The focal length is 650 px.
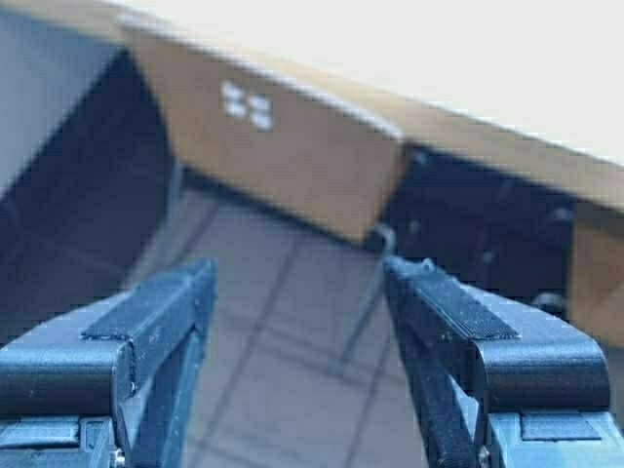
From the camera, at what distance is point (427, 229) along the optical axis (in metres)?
1.506

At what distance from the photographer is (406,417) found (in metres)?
1.308

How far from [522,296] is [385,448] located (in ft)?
1.526

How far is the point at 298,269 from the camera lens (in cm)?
144.0

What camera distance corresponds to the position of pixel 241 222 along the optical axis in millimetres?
1482

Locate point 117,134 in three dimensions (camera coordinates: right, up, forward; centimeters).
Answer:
(-47.6, 28.3, 155.8)

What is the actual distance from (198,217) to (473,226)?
64.2 cm

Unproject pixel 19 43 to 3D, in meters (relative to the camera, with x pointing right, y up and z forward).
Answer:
(-0.524, 0.368, 1.140)

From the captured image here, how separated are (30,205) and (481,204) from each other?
39.31 inches

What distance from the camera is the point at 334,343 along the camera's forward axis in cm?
136.7

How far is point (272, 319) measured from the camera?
1.379 meters

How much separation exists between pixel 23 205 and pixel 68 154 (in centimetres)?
16.9

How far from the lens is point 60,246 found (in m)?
1.403

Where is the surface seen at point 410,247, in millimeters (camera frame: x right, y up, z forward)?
(226, 8, 1489)

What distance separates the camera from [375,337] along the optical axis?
1.379 m

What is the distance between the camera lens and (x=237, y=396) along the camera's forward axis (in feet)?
4.264

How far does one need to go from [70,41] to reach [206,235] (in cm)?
48.7

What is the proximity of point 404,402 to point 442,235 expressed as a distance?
409 millimetres
